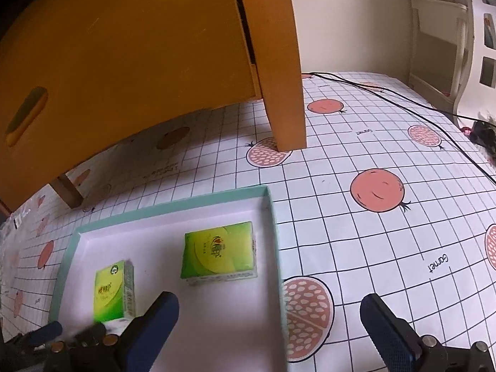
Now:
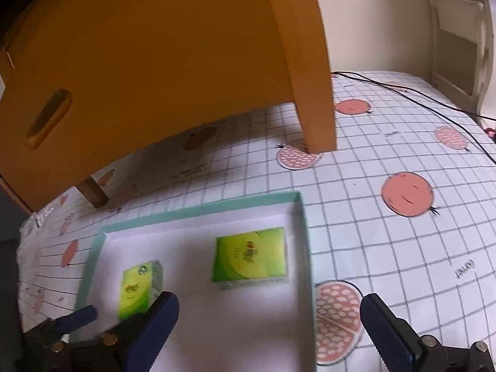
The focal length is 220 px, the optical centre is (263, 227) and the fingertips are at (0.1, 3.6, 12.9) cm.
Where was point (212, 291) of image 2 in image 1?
[182, 287]
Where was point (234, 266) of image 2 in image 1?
[203, 261]
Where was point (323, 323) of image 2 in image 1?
[291, 320]
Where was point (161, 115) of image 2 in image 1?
[131, 113]
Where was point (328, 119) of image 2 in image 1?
[297, 117]
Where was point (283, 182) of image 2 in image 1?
[251, 179]
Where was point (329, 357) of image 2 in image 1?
[297, 353]
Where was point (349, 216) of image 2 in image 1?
[317, 212]
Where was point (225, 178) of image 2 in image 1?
[195, 177]
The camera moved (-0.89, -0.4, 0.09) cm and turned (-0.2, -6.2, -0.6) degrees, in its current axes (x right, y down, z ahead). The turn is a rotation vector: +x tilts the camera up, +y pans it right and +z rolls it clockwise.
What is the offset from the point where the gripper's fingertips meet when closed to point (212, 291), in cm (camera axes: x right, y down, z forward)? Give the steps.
In image 1: (182, 287)
Lens distortion: small
Corrected for the turn = (182, 287) rotated by (0.2, 6.2, 0.6) degrees = (208, 284)
Shift in y = 284 - 291 = -7 px, too small to triangulate
Depth by eye: about 19.9 cm
Right of the camera: about -4.8 cm
Down from the camera: about 6.1 cm
From the fingertips = (right, down, depth) - fingertips = (-4.8, 6.1, 19.9) - (0.1, 3.6, 12.9) = (-4.9, 2.5, 7.0) cm
Between the fingers? no
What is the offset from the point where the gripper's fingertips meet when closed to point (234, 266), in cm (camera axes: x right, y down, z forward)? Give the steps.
In image 1: (203, 261)
Lens distortion: small
Corrected for the turn = (203, 261) rotated by (0.2, 6.2, 0.6) degrees = (228, 259)
Shift in y = 259 - 266 = -7 px, too small to triangulate
Depth by eye: about 20.3 cm
Right of the camera = (x - centre x) * depth / focal length = (234 - 263) * 20.3 / 220 = -2.7 cm
Down from the camera = (y - centre y) * depth / focal length = (266 - 227) * 20.3 / 220 = 3.6 cm
From the fingertips = (right, down, depth) - fingertips = (-2.7, 3.6, 20.3) - (0.1, 3.6, 12.9) = (-2.8, 0.0, 7.4) cm
Between the fingers? no
